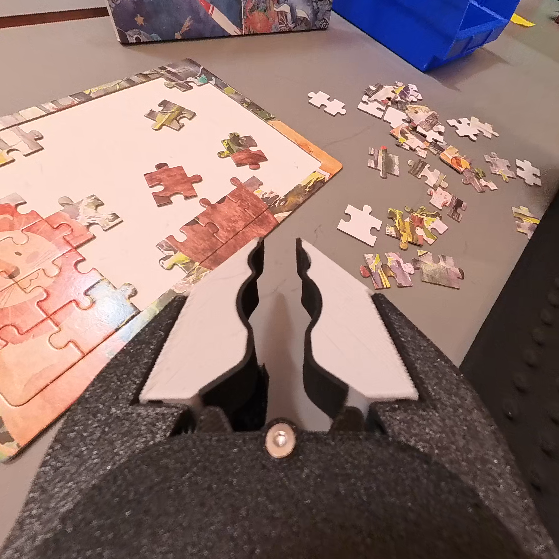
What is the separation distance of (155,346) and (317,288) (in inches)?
2.18

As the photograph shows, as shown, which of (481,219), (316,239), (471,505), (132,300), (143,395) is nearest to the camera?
(471,505)

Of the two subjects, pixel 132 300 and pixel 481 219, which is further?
pixel 481 219

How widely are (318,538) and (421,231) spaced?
0.811 ft

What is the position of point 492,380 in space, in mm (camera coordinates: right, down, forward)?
(135, 63, 170)

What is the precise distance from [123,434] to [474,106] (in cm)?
52.5

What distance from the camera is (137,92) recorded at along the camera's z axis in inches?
9.85

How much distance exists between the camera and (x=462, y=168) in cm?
29.3

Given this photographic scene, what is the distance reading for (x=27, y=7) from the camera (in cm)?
27.6

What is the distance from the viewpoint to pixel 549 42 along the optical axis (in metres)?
0.59

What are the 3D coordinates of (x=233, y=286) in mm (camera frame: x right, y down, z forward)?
(-17, 2, 99)

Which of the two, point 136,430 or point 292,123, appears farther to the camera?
point 292,123

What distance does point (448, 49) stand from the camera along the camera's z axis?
1.139 feet

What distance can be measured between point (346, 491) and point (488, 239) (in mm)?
288

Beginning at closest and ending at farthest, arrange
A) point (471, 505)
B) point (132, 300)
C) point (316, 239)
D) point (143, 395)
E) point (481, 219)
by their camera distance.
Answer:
point (471, 505), point (143, 395), point (132, 300), point (316, 239), point (481, 219)

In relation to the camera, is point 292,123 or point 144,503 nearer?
point 144,503

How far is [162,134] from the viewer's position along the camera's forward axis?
233mm

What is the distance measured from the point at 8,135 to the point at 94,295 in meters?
0.16

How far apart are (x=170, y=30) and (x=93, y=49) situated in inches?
3.33

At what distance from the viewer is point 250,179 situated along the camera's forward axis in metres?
0.23

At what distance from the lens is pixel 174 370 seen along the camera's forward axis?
0.231 feet

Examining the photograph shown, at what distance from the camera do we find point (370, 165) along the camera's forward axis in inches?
10.50

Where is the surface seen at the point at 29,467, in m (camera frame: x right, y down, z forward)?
(-0.113, 0.084, 0.128)
